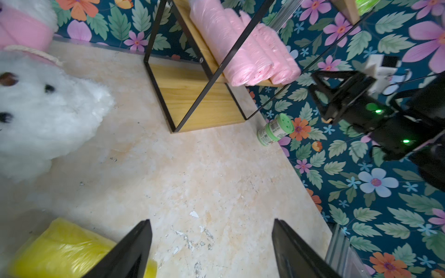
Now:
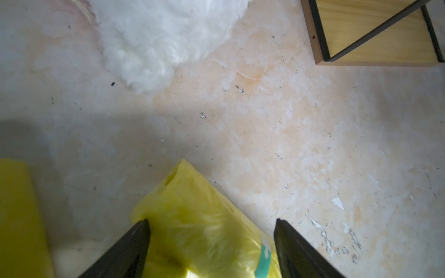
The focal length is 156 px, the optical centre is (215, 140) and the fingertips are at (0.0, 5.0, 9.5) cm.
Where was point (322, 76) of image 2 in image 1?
[176, 140]
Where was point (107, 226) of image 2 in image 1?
out of view
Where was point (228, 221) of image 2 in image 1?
[90, 246]
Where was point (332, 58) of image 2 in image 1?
[176, 129]
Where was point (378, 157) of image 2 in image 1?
[218, 178]
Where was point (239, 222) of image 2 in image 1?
[101, 245]
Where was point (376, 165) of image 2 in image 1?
[217, 184]
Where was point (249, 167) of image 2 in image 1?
[124, 209]
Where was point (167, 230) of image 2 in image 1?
[37, 271]
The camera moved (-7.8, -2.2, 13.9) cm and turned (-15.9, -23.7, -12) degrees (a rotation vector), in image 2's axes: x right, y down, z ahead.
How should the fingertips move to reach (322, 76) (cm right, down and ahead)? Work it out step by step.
Same point in image 1: (176, 140)
Lens distortion: small
Corrected for the turn = (176, 140) rotated by (15.9, 23.7, 12) degrees = (247, 94)
Shift in x = 247 − 322 = -75 px
Pixels from centre = 247 − 215 = 32 px
Depth = (focal length × move right − pixels from centre × move ahead) / shift = (156 × (-7.8) − 32 × 13.9) / (-75) = (-1216.8 − 444.8) / (-75) = -1661.6 / (-75) = 22.2 cm
Right of the camera ≈ 15.4 cm
Down from the camera ≈ -8.5 cm
Offset = (right, down, depth) − fingertips = (15.4, -8.5, 22.2) − (0.0, 5.0, 9.5) = (15.4, -13.5, 12.7) cm
Between the fingers? no
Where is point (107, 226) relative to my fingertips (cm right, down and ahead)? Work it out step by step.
Same point in image 1: out of view, so can't triangulate
Depth ≈ 12.6 cm
Right of the camera ≈ -8.7 cm
Down from the camera ≈ 6.6 cm
Offset = (right, down, depth) − fingertips = (-8.7, 6.6, 12.6) − (0.0, 5.0, 9.5) = (-8.7, 1.6, 3.1) cm
Between the fingers? no
